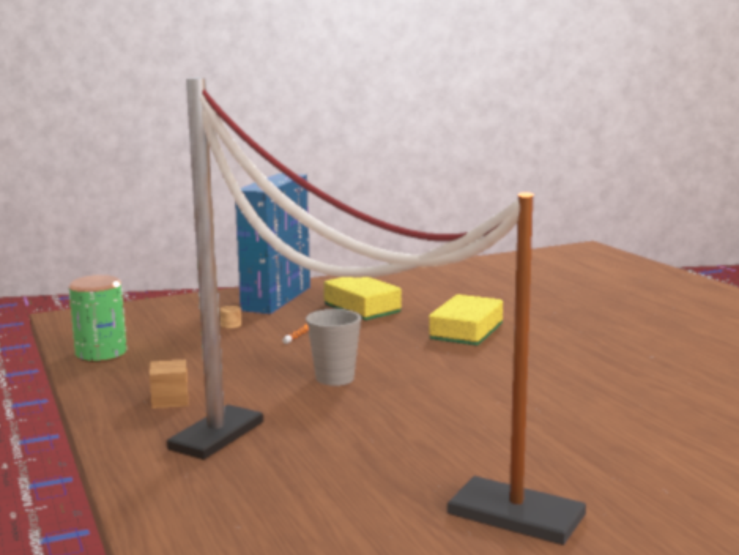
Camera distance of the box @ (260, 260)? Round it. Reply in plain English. It's roughly 1.5 metres from the lens.
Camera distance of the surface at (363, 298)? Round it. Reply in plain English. It's roughly 1.5 metres from the lens.
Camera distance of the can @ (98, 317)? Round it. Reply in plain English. It's roughly 1.3 metres from the lens.
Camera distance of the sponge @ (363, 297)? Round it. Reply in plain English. It's roughly 1.5 metres from the lens.
